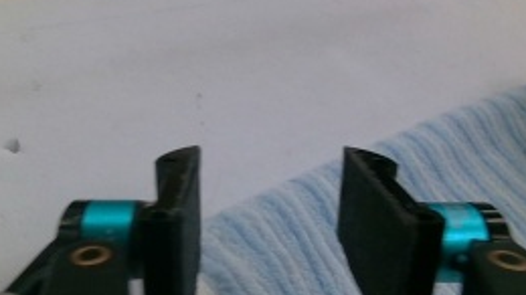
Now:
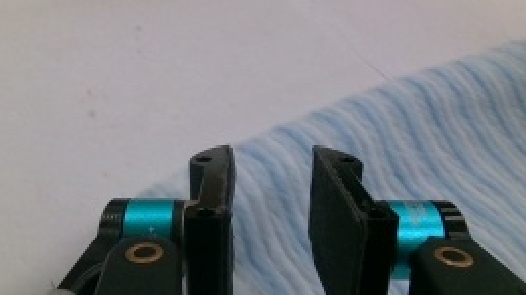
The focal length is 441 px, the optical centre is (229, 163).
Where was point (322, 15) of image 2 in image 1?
[372, 79]
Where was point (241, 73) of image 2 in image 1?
[301, 148]
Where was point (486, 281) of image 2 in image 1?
on the gripper
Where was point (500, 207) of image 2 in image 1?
out of view
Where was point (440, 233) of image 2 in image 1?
on the gripper
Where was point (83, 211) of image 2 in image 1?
out of view
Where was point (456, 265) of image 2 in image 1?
on the gripper
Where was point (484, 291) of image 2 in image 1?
on the gripper
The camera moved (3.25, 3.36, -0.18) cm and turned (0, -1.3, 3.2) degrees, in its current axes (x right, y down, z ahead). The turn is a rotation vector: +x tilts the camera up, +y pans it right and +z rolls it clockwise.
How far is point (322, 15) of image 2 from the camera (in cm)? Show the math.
Match in image 1: (372, 79)
Lens distortion: small
Without the rotation = (372, 79) rotated by (0, 1.3, -3.2) degrees = (378, 70)
Disparity in x = 378 - 322 = 56 px
Pixels from centre = 378 - 229 = 149 px
Depth = (focal length * move right - pixels from centre * move ahead) / disparity = (441 * 3.25 - 149 * (-0.18)) / 56 = (1433.25 - (-26.82)) / 56 = 1460.07 / 56 = 26.1 cm
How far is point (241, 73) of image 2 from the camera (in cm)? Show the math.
Match in image 1: (301, 148)
Lens distortion: small
Without the rotation = (301, 148) rotated by (0, 1.3, -3.2) degrees = (310, 144)
Disparity in y = 144 - 73 = 71 px
Pixels from centre = 144 - 163 = -19 px
Depth = (focal length * move down - pixels from centre * move ahead) / disparity = (441 * 3.36 - (-19) * (-0.18)) / 71 = (1481.76 - 3.42) / 71 = 1478.34 / 71 = 20.8 cm
